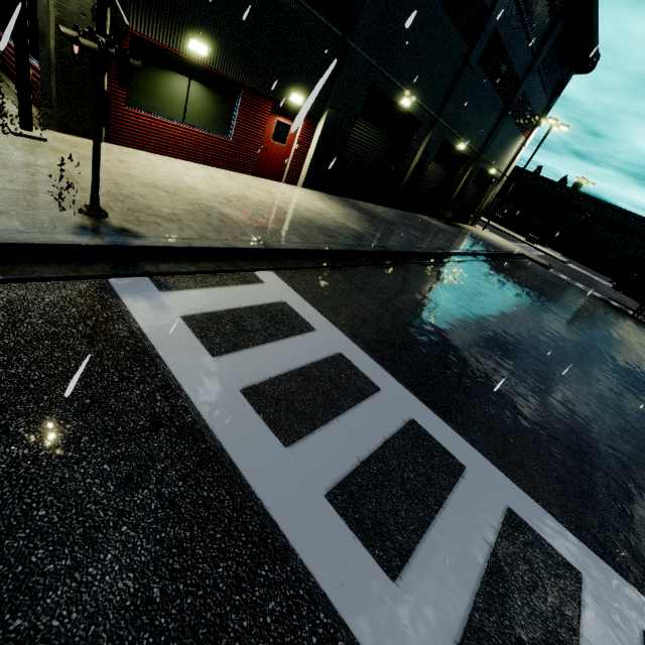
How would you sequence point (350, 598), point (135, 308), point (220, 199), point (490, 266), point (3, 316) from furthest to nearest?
point (490, 266) → point (220, 199) → point (135, 308) → point (3, 316) → point (350, 598)

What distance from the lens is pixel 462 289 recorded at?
11.0 m

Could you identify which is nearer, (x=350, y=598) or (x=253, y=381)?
(x=350, y=598)

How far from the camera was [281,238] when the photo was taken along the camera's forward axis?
7.36 m

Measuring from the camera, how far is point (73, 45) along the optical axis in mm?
4020

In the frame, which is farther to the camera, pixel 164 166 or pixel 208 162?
pixel 208 162

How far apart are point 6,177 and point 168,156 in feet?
17.4

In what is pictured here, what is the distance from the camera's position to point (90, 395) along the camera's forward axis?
2867 mm

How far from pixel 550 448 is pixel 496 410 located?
3.01 feet

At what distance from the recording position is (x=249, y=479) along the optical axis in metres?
2.81

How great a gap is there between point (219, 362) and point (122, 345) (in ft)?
3.33

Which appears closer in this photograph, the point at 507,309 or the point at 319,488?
the point at 319,488

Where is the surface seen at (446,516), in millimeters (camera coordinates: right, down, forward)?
(1270, 1980, 3291)

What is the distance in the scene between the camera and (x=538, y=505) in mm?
3939

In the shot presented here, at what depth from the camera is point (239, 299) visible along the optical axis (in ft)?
16.7

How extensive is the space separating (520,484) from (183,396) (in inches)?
167

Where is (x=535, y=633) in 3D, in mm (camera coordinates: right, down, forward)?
(1778, 2593, 2689)

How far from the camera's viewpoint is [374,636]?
7.38 feet

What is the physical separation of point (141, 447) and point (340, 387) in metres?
2.38

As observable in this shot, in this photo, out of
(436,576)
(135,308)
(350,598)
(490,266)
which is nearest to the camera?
(350,598)

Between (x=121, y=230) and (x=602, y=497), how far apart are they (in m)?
8.00

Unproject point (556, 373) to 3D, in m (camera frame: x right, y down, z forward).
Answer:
(5.78, 1.25, 7.95)

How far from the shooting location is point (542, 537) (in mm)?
3553
